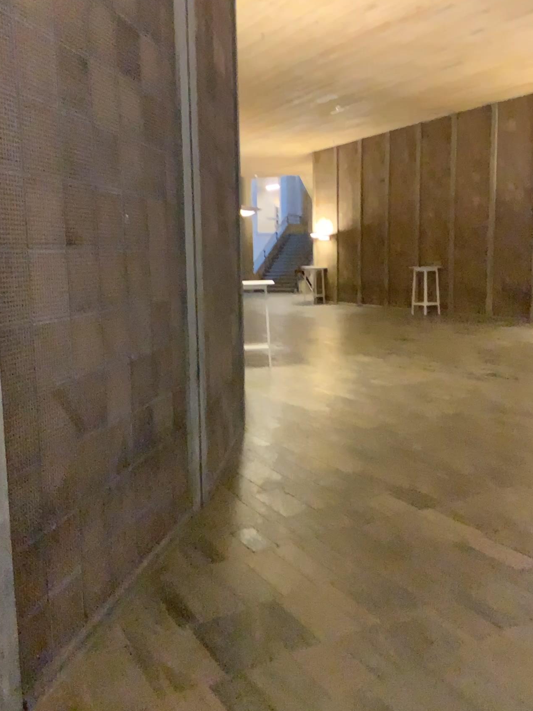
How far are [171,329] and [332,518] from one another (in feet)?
4.82

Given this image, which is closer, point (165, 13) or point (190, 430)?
point (165, 13)

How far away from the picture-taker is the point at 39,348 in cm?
235

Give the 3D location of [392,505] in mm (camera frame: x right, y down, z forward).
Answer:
(778, 927, 4145)

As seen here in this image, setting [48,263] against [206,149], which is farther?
[206,149]

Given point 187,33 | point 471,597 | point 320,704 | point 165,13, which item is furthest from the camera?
point 187,33

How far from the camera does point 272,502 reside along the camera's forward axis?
4239mm

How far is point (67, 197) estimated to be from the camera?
2.51 meters

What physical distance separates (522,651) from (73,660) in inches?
67.9

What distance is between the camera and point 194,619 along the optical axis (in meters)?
2.90

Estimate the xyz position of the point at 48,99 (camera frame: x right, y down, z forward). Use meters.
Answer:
(-0.77, -0.91, 2.36)

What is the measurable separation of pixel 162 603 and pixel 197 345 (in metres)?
1.52

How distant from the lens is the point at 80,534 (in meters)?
2.70

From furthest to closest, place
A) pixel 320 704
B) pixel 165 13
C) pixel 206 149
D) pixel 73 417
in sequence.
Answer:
pixel 206 149, pixel 165 13, pixel 73 417, pixel 320 704

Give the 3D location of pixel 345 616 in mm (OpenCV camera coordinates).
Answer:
(337, 1112, 2885)

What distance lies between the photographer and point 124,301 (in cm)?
302

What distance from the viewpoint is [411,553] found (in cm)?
349

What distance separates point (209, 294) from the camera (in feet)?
13.9

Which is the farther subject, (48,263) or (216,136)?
(216,136)

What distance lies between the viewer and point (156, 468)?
3.45 metres

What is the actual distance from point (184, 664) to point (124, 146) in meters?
2.17

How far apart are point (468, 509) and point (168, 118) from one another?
9.32 ft

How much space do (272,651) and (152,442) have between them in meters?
1.19
